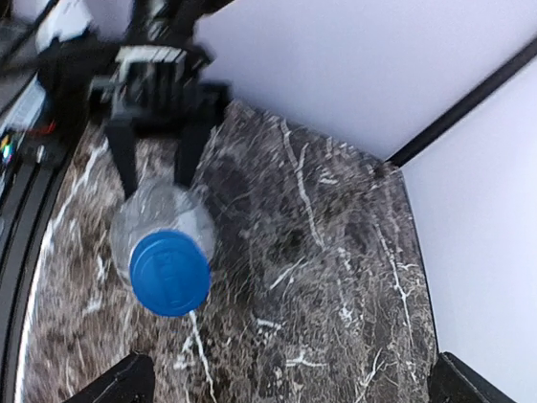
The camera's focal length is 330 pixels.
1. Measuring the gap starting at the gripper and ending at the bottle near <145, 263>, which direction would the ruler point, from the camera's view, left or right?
left
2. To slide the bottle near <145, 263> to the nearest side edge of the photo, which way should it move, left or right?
left
